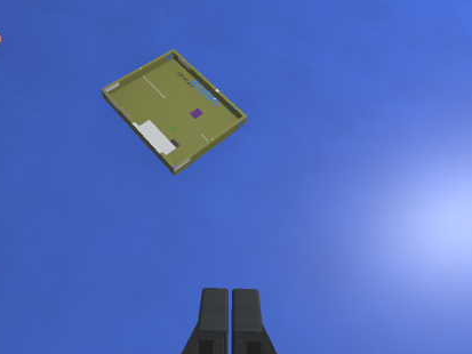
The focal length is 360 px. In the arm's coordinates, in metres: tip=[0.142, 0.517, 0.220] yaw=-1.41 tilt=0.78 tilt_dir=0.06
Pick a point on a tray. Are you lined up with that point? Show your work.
Tray: pixel (174, 110)
Spot straight below the gripper: (205, 340)
Gap right in the picture ~ -0.039 m
Gap up in the picture ~ 0.195 m
Picture right, in the arm's axes = (cos(yaw), sin(yaw)) = (cos(-1.41), sin(-1.41)) = (0.160, -0.987)
Picture up, in the arm's axes = (-sin(yaw), cos(yaw)) = (0.987, 0.160)
Move = gap right * picture right + gap up * picture up = -0.039 * (0.160, -0.987) + 0.195 * (0.987, 0.160) = (0.186, 0.070) m
Goal = tip + move = (0.142, 0.517) + (0.186, 0.070) = (0.328, 0.587) m
Length of the move = sqrt(0.186**2 + 0.070**2) = 0.199 m
Lined up (within 0.02 m)? 0.199 >= 0.02, so no
